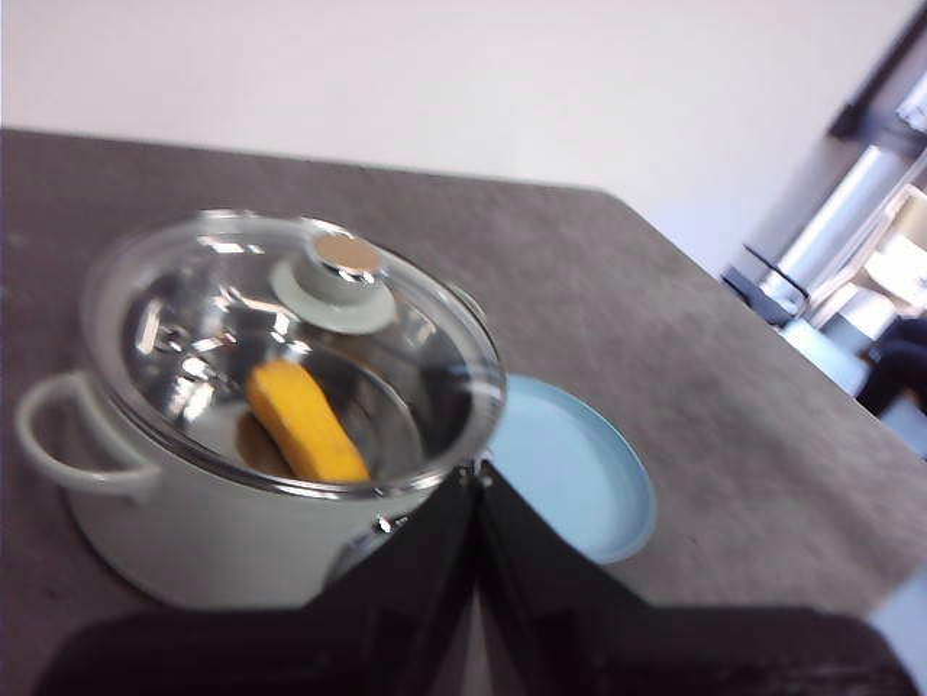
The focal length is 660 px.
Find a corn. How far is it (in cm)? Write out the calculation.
Position in the image: (287, 399)
Opposite edges: (278, 446), (331, 410)
Size in pixels = sqrt((331 - 278)^2 + (446 - 410)^2) = 64 px
Physical size: about 3.7 cm
Depth = focal length * physical size / size in pixels = 660 * 3.7 / 64 = 38.2 cm
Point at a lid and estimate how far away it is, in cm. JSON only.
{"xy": [207, 297], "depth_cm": 41.2}
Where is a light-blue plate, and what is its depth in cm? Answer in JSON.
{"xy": [565, 457], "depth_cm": 58.4}
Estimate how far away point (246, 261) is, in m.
0.428
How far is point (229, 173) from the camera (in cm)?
74.3
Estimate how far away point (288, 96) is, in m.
0.794
